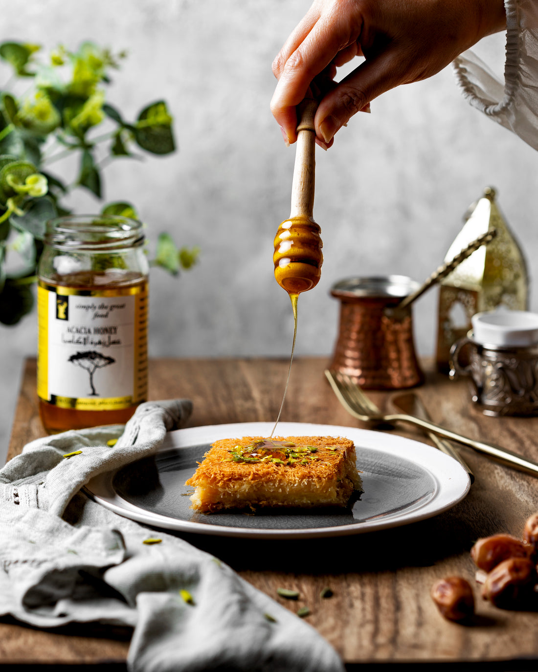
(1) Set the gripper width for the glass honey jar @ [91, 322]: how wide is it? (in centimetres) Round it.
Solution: roughly 7 centimeters
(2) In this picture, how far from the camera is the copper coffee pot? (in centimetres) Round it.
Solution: roughly 89 centimeters
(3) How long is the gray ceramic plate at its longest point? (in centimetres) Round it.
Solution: roughly 21 centimeters
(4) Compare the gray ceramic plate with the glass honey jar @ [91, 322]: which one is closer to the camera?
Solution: the gray ceramic plate
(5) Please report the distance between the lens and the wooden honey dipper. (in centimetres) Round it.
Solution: roughly 62 centimeters
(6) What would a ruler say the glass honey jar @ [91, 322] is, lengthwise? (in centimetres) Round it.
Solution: roughly 13 centimeters
